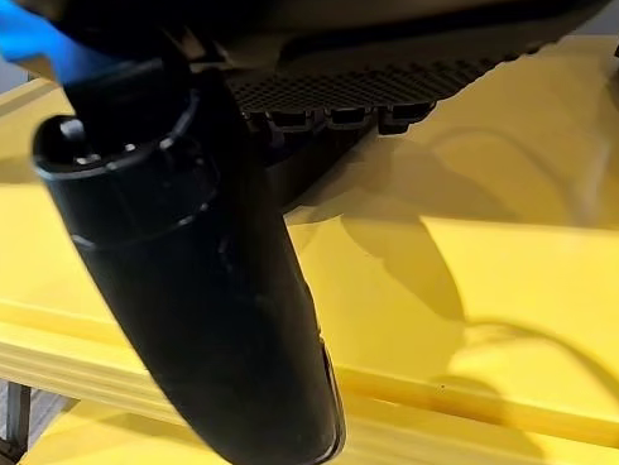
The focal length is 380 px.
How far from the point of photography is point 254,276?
0.226 ft

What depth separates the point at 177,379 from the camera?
73 mm

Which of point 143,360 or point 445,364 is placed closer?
point 143,360

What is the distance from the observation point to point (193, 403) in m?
0.076

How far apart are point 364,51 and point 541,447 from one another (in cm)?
12.8

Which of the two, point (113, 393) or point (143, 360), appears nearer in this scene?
point (143, 360)

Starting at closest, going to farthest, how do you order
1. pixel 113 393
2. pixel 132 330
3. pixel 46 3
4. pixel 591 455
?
pixel 46 3 < pixel 132 330 < pixel 591 455 < pixel 113 393

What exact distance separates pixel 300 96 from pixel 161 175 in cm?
3.5

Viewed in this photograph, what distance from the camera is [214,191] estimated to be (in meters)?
0.061

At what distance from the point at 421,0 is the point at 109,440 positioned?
67.1cm

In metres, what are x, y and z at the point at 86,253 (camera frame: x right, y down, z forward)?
(-0.037, 0.003, 0.063)

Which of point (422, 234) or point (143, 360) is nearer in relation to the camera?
point (143, 360)

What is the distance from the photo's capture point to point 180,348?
7.1cm

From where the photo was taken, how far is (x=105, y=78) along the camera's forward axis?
5.5 cm

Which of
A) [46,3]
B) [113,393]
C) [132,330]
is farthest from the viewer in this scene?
[113,393]

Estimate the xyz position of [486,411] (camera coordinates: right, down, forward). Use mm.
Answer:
(60, 60, 127)

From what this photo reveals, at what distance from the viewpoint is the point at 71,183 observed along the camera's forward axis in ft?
0.182

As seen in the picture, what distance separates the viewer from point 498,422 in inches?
4.99

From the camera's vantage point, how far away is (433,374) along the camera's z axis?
133 millimetres

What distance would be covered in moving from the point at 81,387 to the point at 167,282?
0.456ft

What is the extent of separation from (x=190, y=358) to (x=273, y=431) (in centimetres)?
2.6

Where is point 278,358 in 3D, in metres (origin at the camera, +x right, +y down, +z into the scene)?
(-0.007, 0.026, 0.077)

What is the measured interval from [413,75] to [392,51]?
1.2 centimetres
